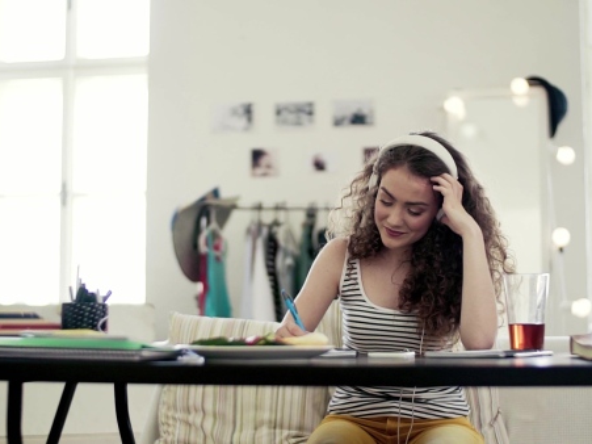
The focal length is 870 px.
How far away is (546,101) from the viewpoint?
13.9 feet

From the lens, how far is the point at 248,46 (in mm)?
4558

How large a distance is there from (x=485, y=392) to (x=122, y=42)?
3545mm

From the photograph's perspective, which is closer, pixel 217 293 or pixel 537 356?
pixel 537 356

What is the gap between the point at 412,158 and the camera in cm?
181

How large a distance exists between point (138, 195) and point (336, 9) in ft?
5.02

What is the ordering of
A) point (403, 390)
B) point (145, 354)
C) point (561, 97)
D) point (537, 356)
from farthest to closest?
point (561, 97) → point (403, 390) → point (537, 356) → point (145, 354)

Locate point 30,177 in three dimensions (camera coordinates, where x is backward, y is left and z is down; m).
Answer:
(-5.08, 1.55, -0.26)

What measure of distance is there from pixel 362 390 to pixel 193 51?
3.17 m

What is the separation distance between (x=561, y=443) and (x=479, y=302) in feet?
2.21

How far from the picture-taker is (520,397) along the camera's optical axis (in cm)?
220

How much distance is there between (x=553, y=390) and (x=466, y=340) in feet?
1.98

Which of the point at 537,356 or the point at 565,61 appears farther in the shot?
the point at 565,61

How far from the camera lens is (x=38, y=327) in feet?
5.08

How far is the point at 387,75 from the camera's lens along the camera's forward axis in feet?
14.6

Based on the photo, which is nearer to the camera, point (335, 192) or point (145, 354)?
point (145, 354)

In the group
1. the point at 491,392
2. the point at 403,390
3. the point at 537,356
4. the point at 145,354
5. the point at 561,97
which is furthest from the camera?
the point at 561,97

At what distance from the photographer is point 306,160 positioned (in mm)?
4449

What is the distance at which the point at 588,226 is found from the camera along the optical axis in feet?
14.3

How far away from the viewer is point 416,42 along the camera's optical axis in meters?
4.43

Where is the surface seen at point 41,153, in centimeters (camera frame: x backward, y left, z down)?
(-508, 149, -40)

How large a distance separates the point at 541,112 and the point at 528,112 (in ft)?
0.21

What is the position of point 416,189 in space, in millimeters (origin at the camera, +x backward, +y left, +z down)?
(-1782, -247, -66)
